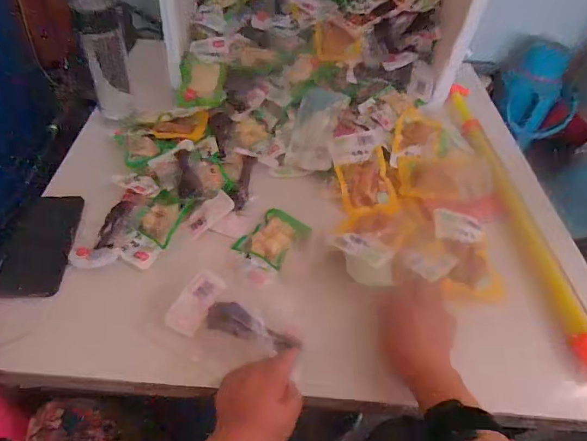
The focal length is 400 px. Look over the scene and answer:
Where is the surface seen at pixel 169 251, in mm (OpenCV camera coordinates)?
(-164, 41, 515)

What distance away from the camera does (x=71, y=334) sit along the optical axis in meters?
0.435

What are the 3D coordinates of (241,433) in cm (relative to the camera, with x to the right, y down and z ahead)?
(-4.8, 19.4, 36.1)

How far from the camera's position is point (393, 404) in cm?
40.8

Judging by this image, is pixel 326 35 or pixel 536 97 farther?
pixel 536 97

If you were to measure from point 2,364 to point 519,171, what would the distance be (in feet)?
2.573

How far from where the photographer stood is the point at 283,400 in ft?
1.264

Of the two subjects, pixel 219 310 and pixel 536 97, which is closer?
pixel 219 310

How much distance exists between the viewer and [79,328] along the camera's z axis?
0.439m

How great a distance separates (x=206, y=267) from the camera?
493 mm

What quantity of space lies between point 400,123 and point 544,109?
0.630 meters

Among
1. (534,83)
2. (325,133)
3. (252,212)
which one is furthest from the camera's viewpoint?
(534,83)

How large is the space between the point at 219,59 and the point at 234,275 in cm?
44.4

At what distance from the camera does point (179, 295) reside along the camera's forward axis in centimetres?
46.5

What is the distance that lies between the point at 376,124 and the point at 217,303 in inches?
16.58

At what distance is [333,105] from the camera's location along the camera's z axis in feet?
2.345

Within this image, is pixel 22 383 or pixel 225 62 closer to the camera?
pixel 22 383

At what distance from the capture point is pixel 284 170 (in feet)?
2.119

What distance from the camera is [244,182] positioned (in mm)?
614

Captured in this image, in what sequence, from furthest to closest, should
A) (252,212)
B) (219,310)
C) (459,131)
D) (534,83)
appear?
(534,83) > (459,131) > (252,212) > (219,310)

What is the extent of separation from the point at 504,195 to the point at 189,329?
51.8 cm

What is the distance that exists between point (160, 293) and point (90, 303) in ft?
0.274

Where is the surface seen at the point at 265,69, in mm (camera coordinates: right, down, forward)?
(-53, -283, 744)
